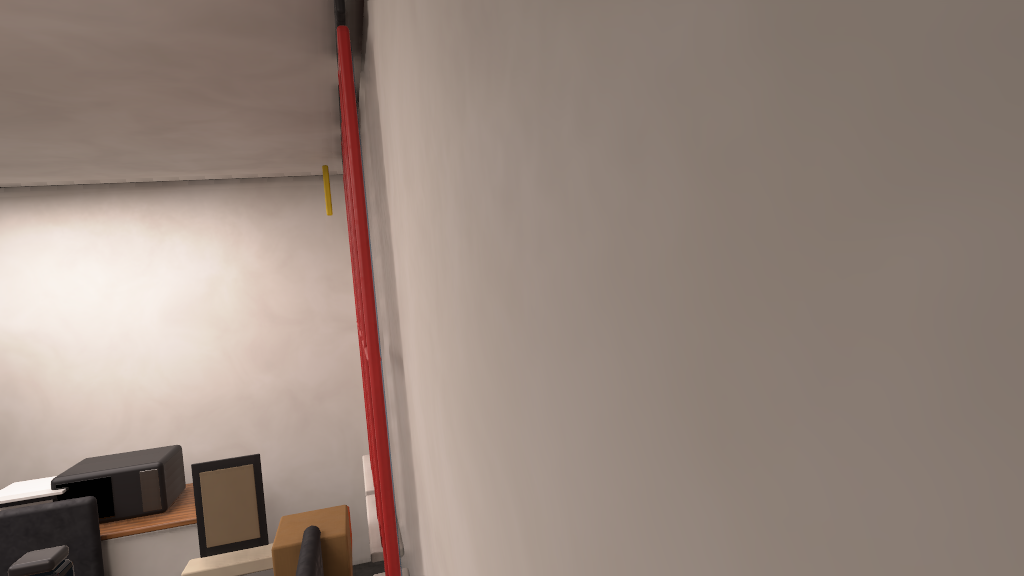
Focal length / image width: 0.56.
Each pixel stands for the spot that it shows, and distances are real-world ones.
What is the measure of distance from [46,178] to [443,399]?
3.72 m

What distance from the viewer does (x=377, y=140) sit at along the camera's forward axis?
5.386 ft

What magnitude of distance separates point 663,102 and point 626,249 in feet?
0.21

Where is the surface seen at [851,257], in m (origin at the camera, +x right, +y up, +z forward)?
(0.082, 0.007, 0.141)

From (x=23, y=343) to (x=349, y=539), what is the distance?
2.75 m

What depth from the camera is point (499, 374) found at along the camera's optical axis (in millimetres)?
499

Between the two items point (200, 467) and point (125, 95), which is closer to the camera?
point (125, 95)

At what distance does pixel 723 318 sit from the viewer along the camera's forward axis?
0.629ft

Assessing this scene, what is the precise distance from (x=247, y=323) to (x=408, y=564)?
2.34 meters

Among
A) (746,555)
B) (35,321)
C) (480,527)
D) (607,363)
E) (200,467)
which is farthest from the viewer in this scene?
(35,321)

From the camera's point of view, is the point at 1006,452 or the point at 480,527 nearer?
the point at 1006,452

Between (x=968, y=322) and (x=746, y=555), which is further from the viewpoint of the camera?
(x=746, y=555)

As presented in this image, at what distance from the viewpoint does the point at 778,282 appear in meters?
0.17

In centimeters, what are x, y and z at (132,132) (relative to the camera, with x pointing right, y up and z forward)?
(-174.0, 71.3, 266.8)

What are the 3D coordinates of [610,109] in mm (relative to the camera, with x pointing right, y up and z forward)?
(43, 78, 255)

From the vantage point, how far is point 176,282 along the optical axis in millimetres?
3735

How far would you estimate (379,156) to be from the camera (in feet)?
5.33

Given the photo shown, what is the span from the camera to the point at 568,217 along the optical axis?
31.4 cm

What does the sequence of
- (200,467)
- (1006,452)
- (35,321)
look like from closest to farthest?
(1006,452), (200,467), (35,321)

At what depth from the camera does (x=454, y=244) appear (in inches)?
25.44

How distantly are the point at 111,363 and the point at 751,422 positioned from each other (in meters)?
4.33

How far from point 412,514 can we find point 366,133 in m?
1.34

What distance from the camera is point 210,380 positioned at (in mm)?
3783
